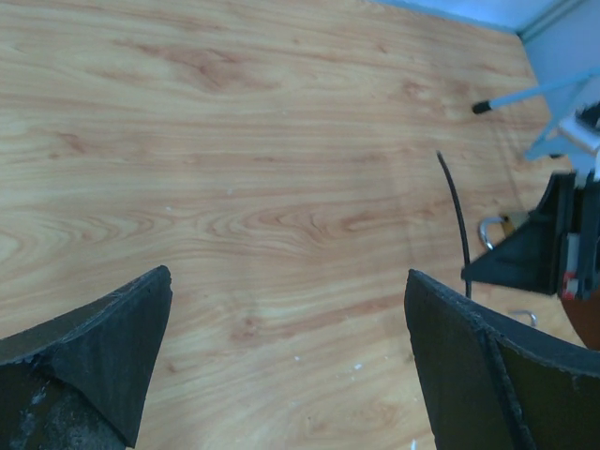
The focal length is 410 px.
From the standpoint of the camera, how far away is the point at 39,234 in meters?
0.313

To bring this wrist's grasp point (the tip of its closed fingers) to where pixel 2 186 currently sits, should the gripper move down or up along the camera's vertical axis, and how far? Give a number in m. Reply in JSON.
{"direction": "up", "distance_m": 0.049}

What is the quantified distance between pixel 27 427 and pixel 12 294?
282mm

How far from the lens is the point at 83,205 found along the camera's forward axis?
335 mm

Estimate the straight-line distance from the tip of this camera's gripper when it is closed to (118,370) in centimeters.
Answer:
6.6

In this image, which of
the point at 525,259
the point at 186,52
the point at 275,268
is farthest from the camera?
the point at 186,52

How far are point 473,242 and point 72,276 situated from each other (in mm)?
484

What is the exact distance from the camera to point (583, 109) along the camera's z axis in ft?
1.071

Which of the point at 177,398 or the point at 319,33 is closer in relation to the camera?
the point at 177,398

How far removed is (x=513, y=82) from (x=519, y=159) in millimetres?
173

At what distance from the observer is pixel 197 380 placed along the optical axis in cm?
33.6

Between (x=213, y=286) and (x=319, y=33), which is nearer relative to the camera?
(x=213, y=286)

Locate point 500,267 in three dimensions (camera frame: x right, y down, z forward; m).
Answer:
(0.178, 0.038, 0.363)

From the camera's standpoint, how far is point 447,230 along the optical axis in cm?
54.1

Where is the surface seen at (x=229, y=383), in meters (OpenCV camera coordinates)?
(-0.061, 0.137, 0.347)

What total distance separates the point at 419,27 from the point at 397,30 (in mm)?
57

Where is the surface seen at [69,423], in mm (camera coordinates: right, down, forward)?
(-46, 40, 79)

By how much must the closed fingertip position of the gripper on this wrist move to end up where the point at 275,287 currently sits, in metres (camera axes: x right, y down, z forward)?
(-0.020, 0.042, 0.247)

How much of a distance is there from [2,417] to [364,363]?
39.1 cm

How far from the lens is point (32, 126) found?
334 mm

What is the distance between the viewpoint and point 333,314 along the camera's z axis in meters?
0.418

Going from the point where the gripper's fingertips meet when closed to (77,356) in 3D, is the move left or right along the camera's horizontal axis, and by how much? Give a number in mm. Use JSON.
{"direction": "left", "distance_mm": 41}

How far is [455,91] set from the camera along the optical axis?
0.652 m

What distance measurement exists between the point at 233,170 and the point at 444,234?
0.292 metres

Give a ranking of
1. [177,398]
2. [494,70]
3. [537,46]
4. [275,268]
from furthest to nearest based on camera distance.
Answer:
[537,46], [494,70], [275,268], [177,398]

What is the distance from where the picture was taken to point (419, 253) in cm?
50.4
